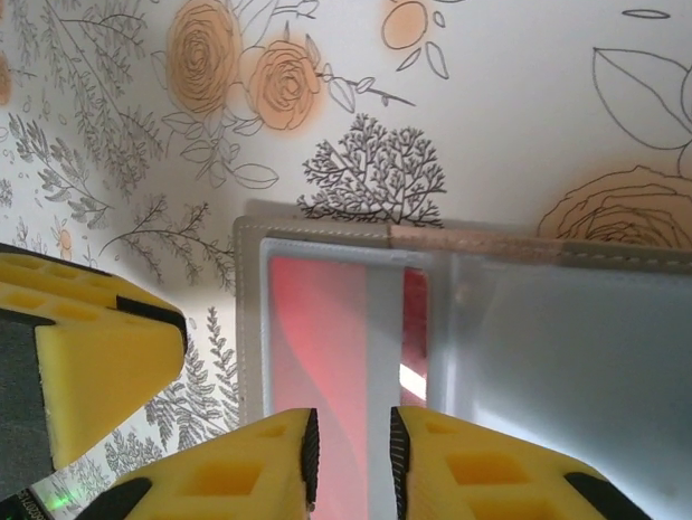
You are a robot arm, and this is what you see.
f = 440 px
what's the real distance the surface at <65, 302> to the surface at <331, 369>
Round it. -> Best guess: 7 cm.
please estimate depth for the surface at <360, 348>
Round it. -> About 12 cm.
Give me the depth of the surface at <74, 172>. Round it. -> The depth is 22 cm.
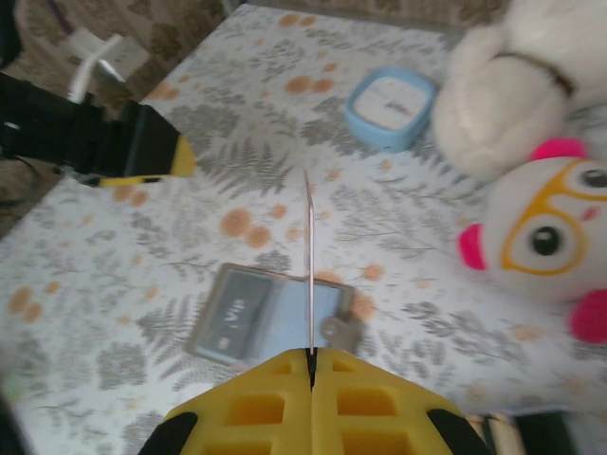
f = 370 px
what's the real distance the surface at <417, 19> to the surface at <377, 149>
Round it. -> Best guess: 25 cm.
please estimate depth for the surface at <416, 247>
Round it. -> About 37 cm.
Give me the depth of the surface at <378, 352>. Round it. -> The depth is 33 cm.
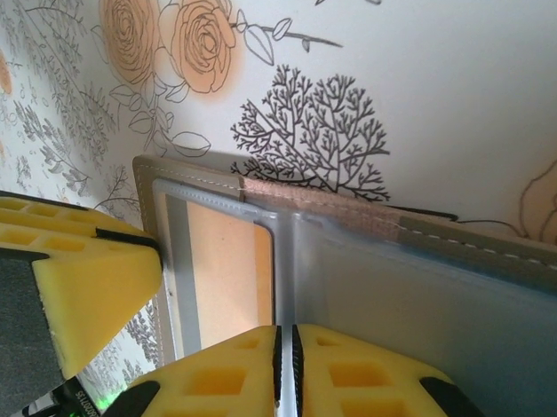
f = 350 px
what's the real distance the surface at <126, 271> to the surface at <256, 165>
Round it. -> Best guess: 5 cm.
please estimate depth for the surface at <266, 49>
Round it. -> About 8 cm.
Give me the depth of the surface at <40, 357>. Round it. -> The depth is 9 cm.
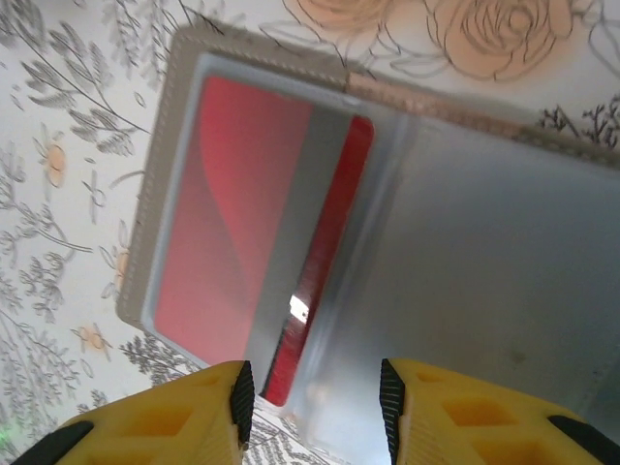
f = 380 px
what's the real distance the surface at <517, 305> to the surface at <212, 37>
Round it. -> Best guess: 11 cm.
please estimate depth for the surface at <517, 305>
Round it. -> About 8 cm.
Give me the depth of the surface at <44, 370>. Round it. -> The depth is 19 cm.
